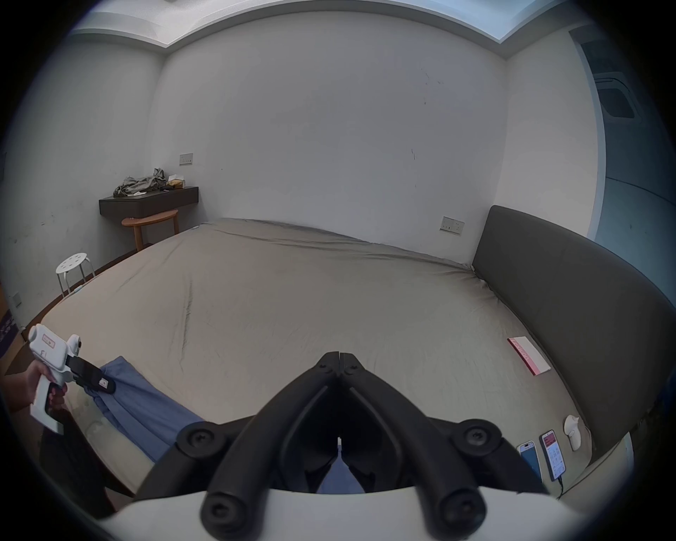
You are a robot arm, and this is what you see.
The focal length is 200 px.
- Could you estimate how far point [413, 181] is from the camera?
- about 116.8 cm
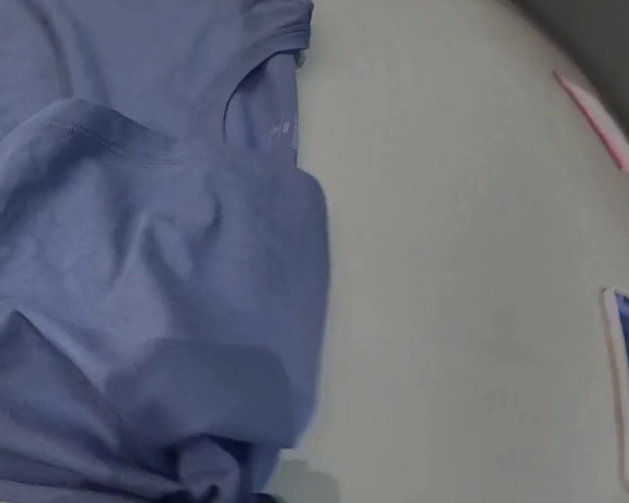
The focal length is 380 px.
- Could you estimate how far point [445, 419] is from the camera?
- about 15.7 cm
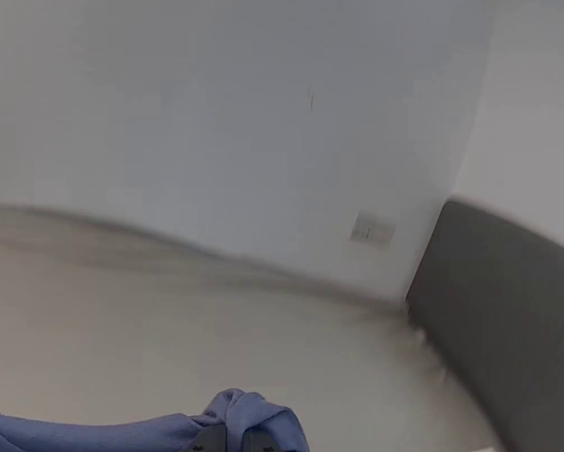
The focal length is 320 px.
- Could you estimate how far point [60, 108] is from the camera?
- about 101.9 cm
